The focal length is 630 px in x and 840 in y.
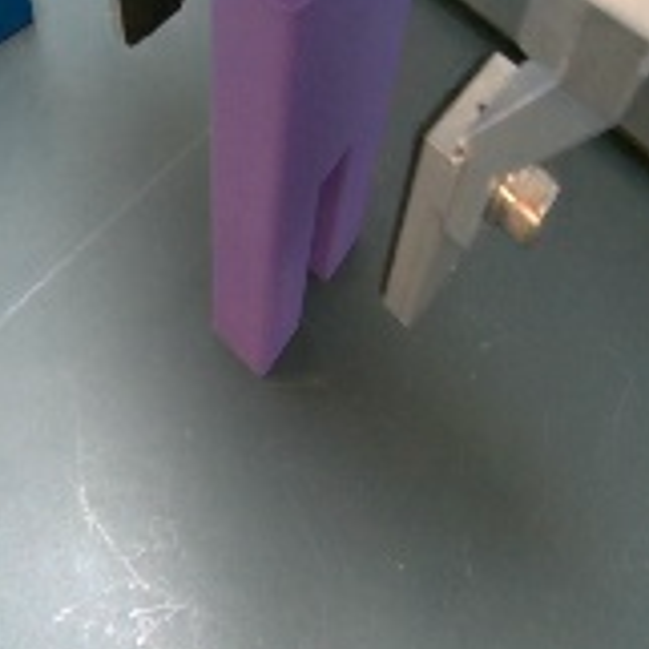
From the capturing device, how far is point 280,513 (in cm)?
17.1

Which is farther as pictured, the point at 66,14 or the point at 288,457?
the point at 66,14

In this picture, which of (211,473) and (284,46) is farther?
(211,473)

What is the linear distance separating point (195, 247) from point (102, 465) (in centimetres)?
6.0

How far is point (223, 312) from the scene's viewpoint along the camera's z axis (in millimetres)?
176

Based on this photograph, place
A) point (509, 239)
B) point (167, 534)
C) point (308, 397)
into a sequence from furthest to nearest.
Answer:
1. point (509, 239)
2. point (308, 397)
3. point (167, 534)

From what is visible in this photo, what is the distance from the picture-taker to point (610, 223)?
8.87 inches

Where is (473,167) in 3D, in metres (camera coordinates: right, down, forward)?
(0.025, -0.020, 0.109)

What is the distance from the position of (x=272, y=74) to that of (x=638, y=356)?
147 mm

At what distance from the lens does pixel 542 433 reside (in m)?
0.19

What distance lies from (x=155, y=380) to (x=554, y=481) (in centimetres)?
11.4

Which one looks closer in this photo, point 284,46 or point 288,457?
point 284,46

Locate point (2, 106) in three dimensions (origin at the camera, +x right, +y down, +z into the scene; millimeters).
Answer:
(-116, -59, 210)

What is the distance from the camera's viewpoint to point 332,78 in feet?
0.42

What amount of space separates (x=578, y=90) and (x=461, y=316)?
113 mm

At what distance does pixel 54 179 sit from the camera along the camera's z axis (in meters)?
0.20

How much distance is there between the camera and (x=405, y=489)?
0.18 metres

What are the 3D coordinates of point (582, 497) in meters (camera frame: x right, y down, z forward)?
(0.070, 0.035, 0.186)

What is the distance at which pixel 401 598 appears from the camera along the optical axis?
0.17 metres

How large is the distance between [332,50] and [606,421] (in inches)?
4.93

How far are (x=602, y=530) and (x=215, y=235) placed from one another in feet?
0.39

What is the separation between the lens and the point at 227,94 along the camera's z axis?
0.12 m

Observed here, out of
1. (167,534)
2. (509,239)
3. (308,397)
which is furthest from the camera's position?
(509,239)
